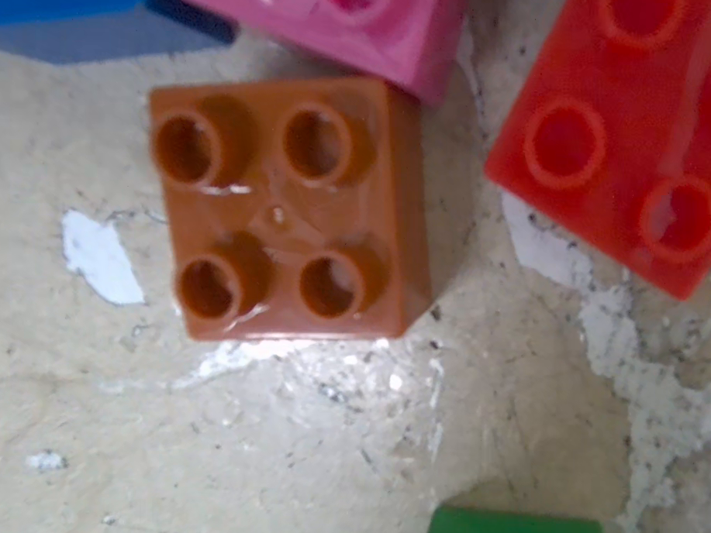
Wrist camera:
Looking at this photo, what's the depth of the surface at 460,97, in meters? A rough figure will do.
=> 0.09 meters
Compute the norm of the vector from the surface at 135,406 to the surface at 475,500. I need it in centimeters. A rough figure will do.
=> 7 centimeters
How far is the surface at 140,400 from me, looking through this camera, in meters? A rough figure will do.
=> 0.11 meters
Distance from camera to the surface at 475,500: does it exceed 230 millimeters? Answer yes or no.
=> no
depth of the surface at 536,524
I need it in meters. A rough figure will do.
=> 0.09 meters
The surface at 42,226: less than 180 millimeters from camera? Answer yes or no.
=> yes
